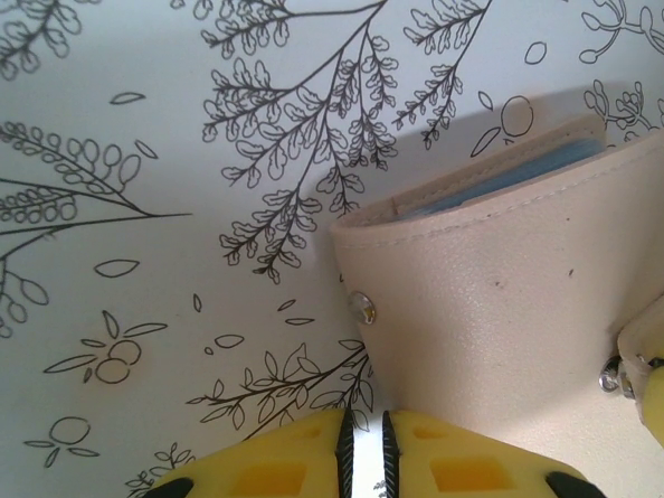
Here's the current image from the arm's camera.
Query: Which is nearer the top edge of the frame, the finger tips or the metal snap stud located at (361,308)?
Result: The metal snap stud located at (361,308) is nearer the top of the frame than the finger tips.
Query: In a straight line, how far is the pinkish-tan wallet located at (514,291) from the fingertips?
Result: From the end effector fingertips to the pinkish-tan wallet located at (514,291) it is 4.2 cm.
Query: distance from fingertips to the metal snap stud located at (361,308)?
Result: Right now, the metal snap stud located at (361,308) is 2.9 cm from the gripper tips.
